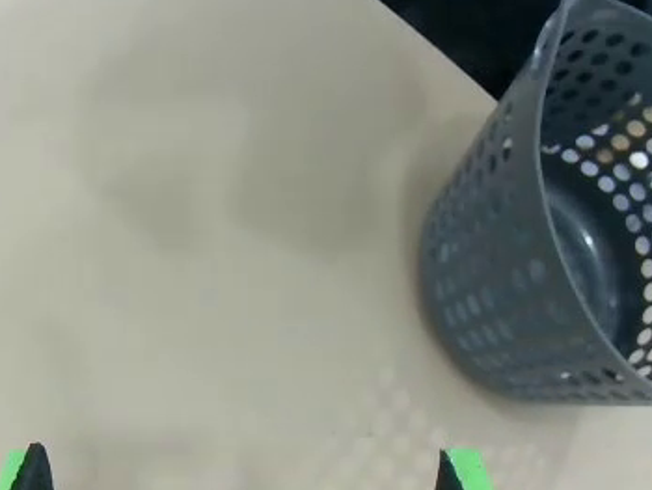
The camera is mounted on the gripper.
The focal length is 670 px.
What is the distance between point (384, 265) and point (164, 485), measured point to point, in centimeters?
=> roughly 22.2 centimeters
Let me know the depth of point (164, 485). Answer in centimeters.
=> roughly 40.7 centimeters
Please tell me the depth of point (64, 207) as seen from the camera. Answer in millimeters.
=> roughly 446 millimeters
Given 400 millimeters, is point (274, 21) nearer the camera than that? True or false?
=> false
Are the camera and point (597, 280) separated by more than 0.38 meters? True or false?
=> true
